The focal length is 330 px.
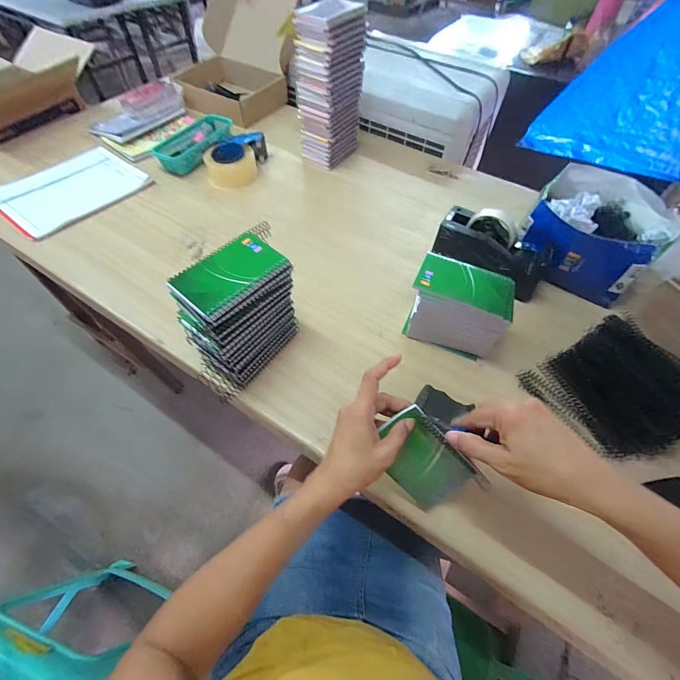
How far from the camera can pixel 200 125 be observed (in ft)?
3.05

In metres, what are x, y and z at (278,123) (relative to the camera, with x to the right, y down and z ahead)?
(-0.195, -0.686, 1.052)

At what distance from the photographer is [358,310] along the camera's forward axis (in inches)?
24.24

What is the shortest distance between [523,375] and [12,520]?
184.1 centimetres

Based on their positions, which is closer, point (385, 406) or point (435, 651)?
point (385, 406)

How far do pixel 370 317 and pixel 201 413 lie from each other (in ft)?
3.80

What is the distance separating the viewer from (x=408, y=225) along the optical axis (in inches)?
29.67

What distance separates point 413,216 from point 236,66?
959mm

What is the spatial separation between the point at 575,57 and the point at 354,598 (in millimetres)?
2755

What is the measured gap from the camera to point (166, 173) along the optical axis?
84.6 centimetres

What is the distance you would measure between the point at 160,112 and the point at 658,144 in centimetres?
210.1

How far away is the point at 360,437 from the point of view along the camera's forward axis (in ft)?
1.06

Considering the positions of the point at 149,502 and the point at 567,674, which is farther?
the point at 149,502

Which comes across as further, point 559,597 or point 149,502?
point 149,502

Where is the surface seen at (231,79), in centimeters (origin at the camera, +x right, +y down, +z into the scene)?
(-38.9, -93.4, 118.9)

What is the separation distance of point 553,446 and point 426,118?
93.8cm

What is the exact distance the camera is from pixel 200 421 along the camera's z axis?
1462 mm

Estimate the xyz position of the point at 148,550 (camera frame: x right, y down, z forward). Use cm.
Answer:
(-71.7, 78.7, 124.2)

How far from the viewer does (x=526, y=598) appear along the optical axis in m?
0.39

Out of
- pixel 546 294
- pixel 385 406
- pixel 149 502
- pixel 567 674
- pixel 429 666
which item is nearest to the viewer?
pixel 385 406

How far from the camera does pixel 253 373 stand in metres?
0.52

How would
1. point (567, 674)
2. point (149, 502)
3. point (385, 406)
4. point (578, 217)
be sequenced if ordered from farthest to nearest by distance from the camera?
point (149, 502) → point (567, 674) → point (578, 217) → point (385, 406)

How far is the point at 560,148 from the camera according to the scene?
5.429 ft
